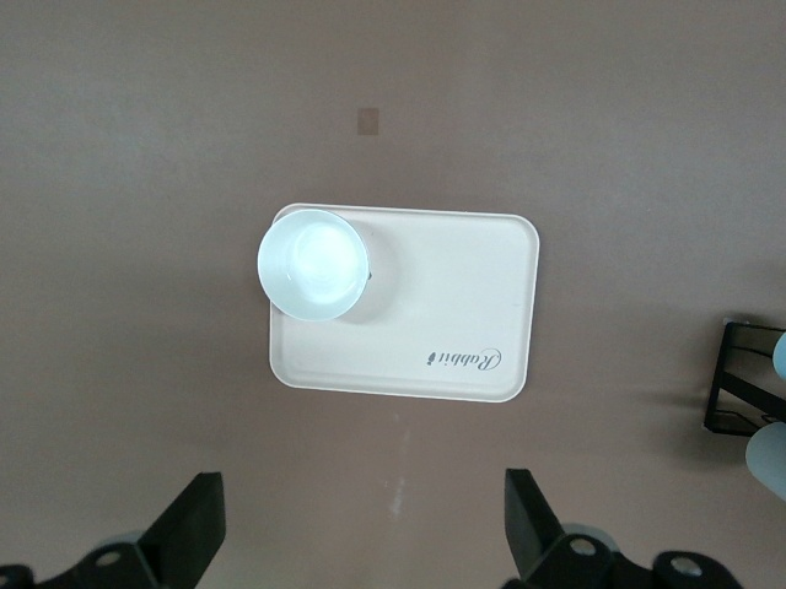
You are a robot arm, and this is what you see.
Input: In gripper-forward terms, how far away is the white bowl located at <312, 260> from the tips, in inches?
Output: I'd say 15.2 inches.
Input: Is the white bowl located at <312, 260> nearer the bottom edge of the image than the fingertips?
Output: No.
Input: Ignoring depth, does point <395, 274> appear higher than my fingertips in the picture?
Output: Yes.
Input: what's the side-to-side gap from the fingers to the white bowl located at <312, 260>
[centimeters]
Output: Something like 8.6 centimeters to the left.
